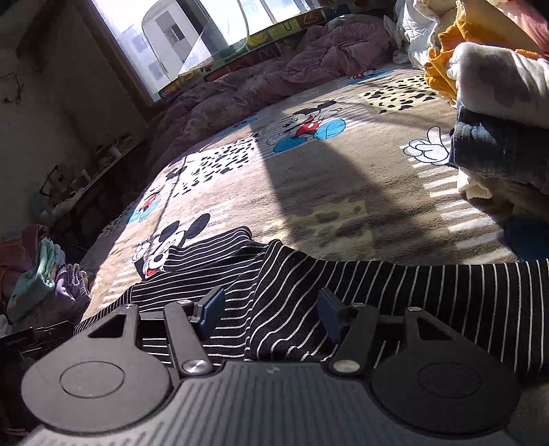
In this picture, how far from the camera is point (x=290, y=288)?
24.0 centimeters

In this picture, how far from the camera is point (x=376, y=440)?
3.3 centimeters

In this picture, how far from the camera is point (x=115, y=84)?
150.1 centimeters

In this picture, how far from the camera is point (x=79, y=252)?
122.6 centimeters

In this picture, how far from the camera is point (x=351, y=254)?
26.3 centimeters

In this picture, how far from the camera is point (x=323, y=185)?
38.4 centimeters

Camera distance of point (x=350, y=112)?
59.2 centimeters

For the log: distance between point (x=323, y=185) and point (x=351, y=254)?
15.5 centimeters

